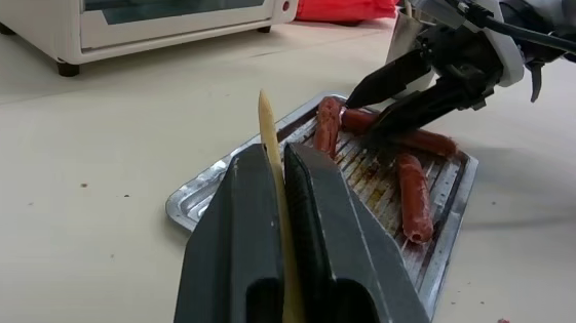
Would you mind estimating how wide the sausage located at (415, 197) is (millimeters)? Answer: 17 mm
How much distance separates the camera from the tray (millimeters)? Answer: 290 mm
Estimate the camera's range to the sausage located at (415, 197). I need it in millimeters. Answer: 251 mm
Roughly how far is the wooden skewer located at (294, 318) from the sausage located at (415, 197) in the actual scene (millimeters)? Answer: 210 mm
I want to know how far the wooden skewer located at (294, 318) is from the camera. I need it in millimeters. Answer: 65 mm
